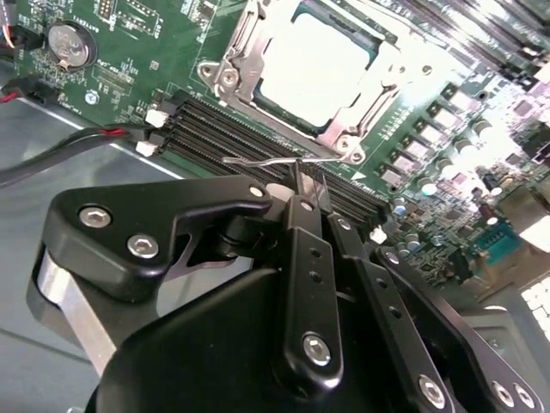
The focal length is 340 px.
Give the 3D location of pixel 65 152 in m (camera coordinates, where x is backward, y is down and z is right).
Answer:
(-0.147, -0.023, -0.091)

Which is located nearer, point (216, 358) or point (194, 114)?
point (216, 358)

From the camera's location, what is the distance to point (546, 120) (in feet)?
0.560

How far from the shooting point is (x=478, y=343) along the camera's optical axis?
93mm

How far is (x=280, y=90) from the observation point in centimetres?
16.9

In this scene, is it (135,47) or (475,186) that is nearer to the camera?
(135,47)

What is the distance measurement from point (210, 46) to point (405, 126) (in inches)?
4.29

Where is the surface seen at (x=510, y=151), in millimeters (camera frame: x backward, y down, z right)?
(-183, -29, 129)

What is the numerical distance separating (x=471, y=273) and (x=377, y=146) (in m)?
0.101

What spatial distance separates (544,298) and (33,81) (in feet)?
0.980

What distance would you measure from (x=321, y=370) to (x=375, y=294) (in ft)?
0.108

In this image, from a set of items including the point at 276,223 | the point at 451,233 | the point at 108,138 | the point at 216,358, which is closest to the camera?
the point at 216,358

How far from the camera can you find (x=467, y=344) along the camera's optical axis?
91mm

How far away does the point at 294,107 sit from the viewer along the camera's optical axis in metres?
0.173

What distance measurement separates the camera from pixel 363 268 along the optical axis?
98 mm

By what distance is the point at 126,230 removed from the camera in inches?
2.93

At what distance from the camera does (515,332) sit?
7.13 inches

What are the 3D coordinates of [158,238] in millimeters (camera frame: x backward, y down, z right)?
(-76, 8, -26)

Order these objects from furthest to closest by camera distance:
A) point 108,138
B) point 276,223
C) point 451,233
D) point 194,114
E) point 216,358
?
1. point 451,233
2. point 194,114
3. point 108,138
4. point 276,223
5. point 216,358

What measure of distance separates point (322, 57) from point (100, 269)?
0.440 feet

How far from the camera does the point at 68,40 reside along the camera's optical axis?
0.551 feet

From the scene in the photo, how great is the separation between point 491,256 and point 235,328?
0.688ft

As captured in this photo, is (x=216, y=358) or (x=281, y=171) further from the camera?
(x=281, y=171)
